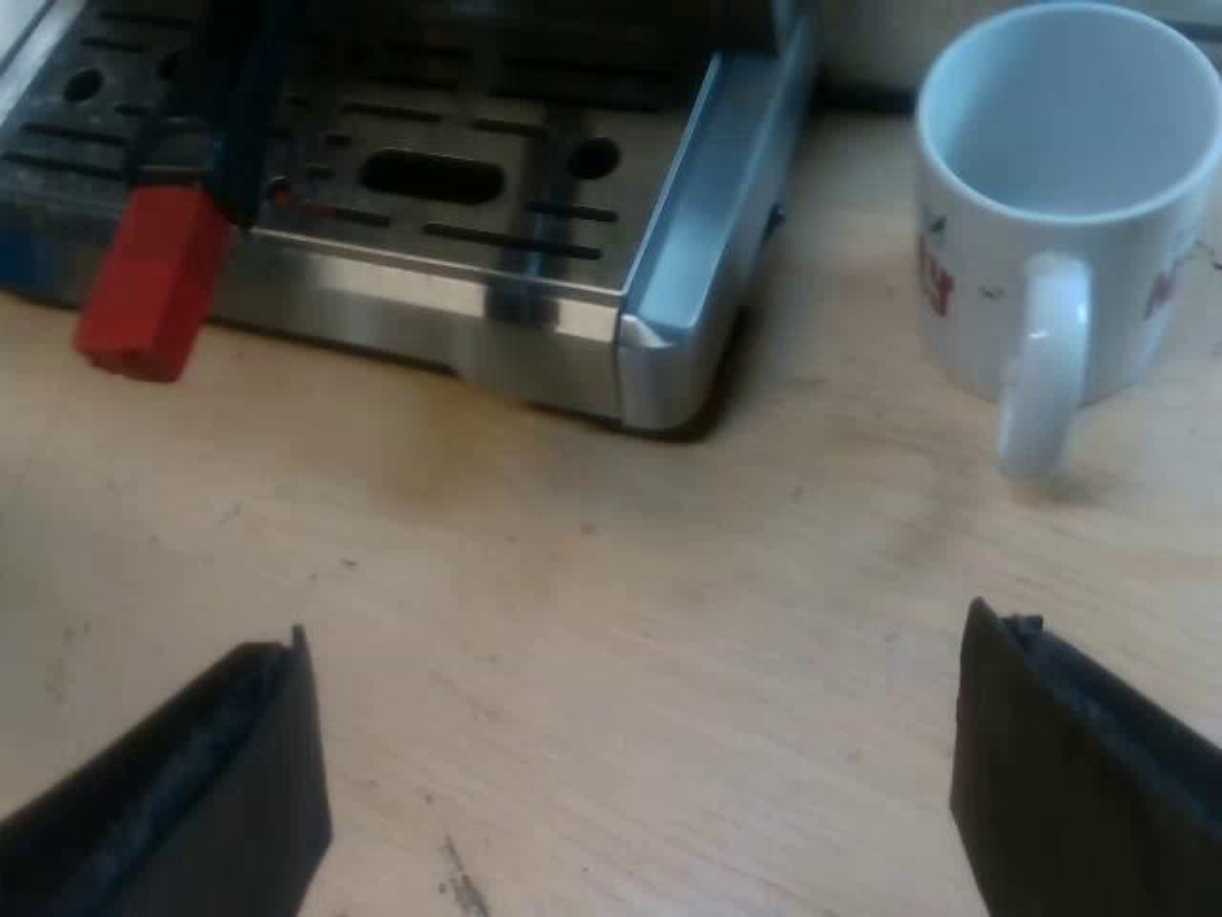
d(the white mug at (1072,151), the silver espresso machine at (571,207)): 16.0 centimeters
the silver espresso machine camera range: 39.1 centimeters
